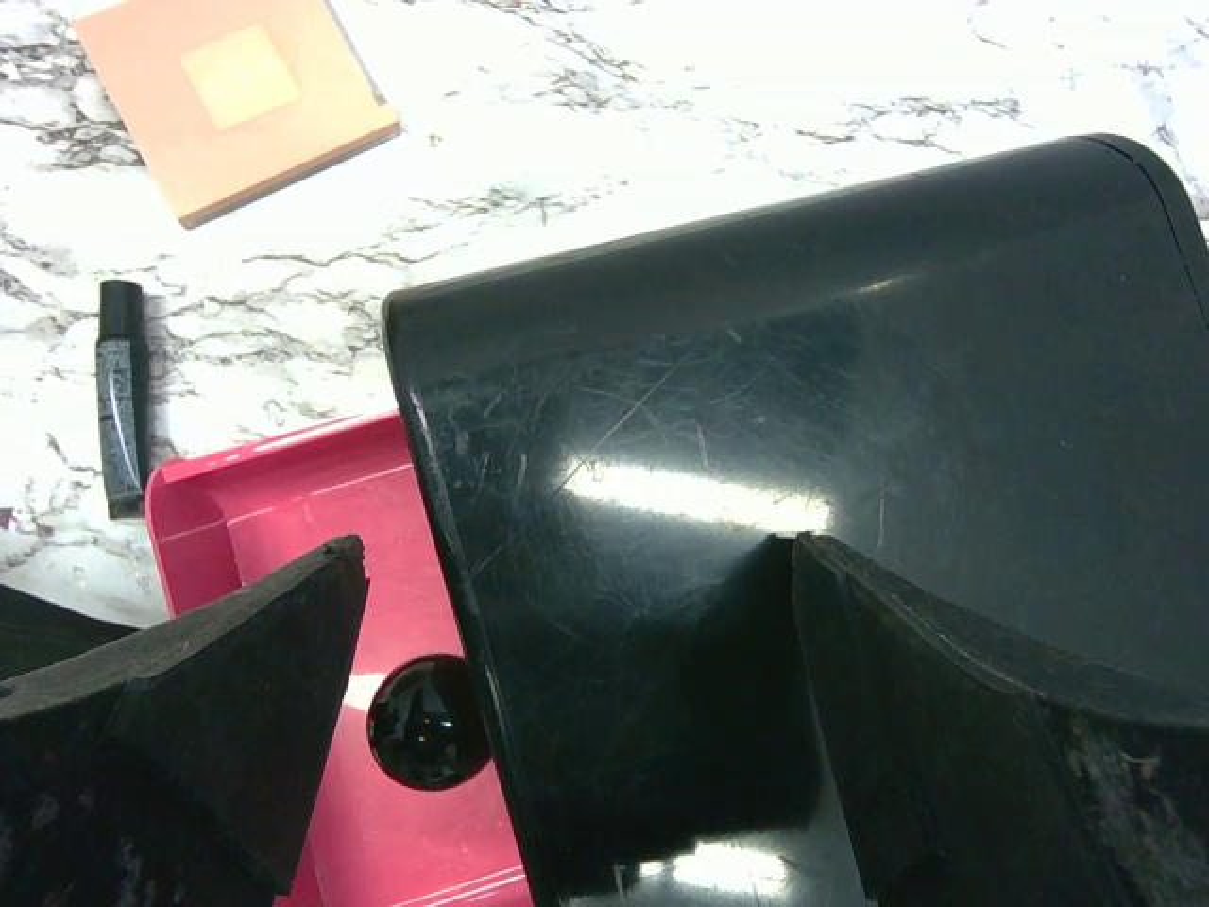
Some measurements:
What's the z-distance of the slim black tube from the camera?
Answer:
298 mm
Check the length of the slim black tube.
Answer:
99 mm
What's the 3D distance the slim black tube at [123, 388] to the black box at [813, 378]?
Answer:
281 mm
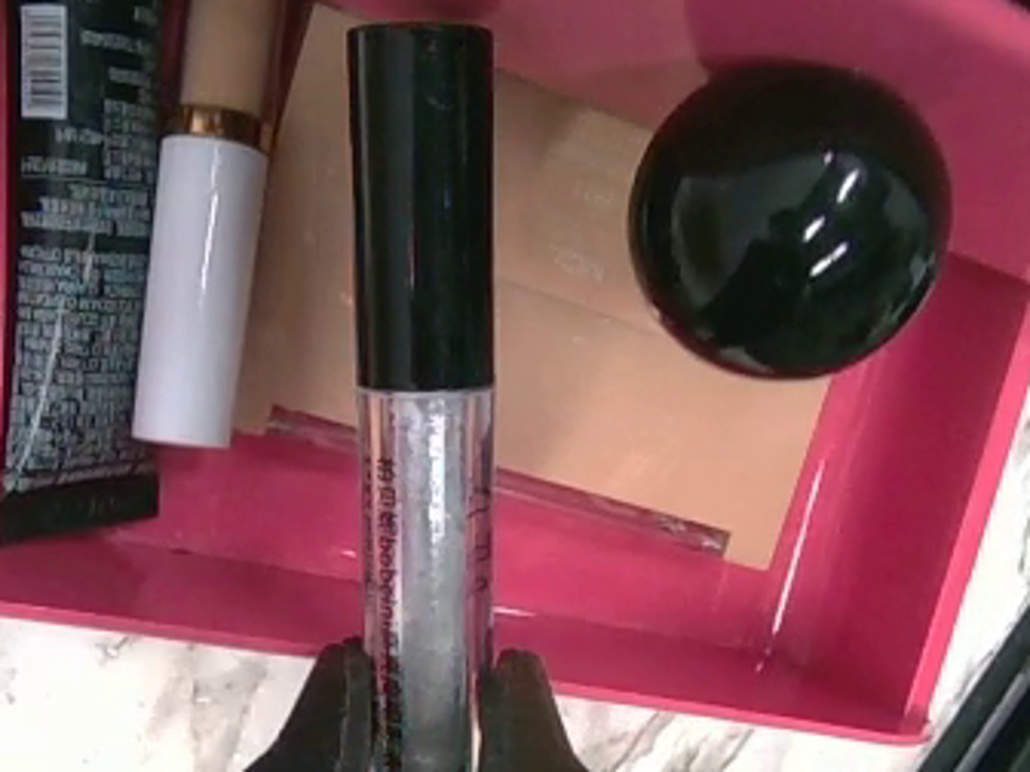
What's the z-distance of the black cap at [421, 375] from the camera?
Answer:
120 mm
Check the length of the black cap at [421, 375].
Answer:
34 mm
What's the 3D distance the peach cap at [206, 264] to the black printed tube at [78, 264]?
Answer:
16 mm
